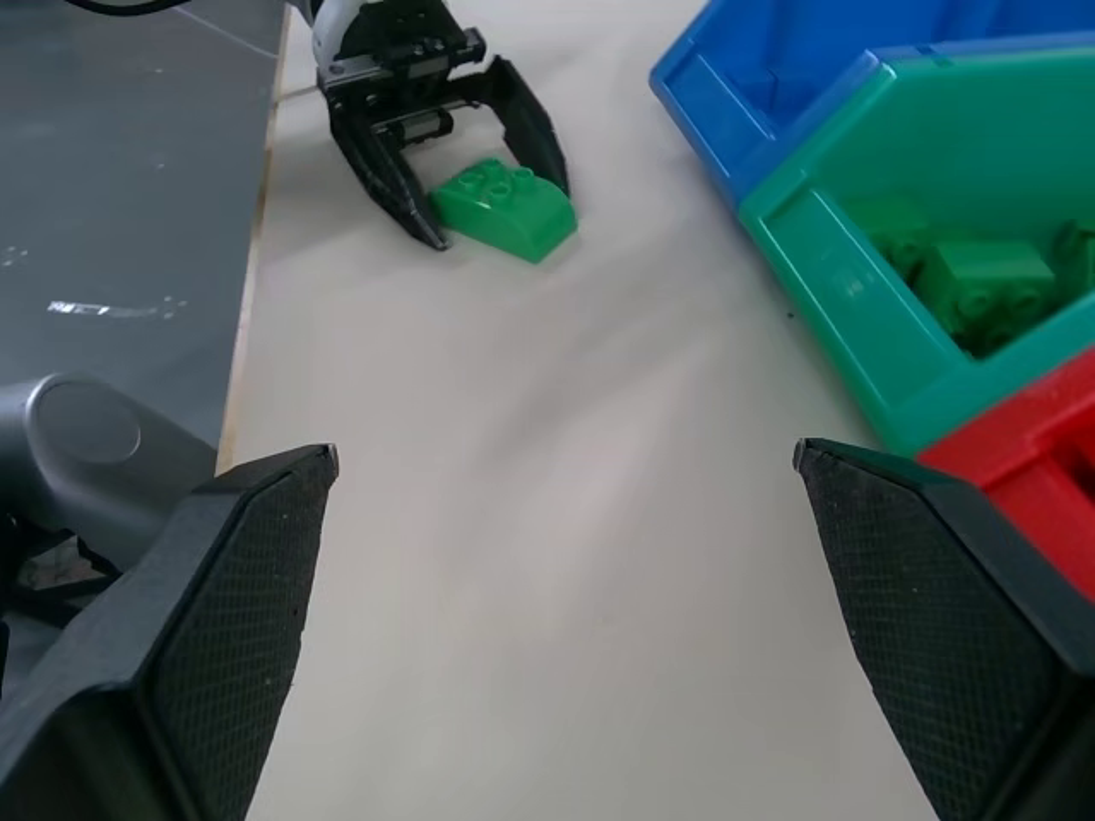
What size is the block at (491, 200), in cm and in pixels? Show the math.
True size ≈ 5.7 cm
Edges: (446, 182), (572, 233)
Size in pixels = √((572 - 446)² + (233 - 182)²) = 136 px
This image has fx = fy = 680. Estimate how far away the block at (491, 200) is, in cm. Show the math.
Depth = focal length × true size / size in pixels = 680 × 5.7 / 136 = 28.5 cm
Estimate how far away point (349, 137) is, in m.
0.289
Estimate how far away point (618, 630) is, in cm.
17.3
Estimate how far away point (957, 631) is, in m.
0.067
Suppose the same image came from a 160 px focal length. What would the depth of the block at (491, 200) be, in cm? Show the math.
Depth = focal length × true size / size in pixels = 160 × 5.7 / 136 = 6.7 cm
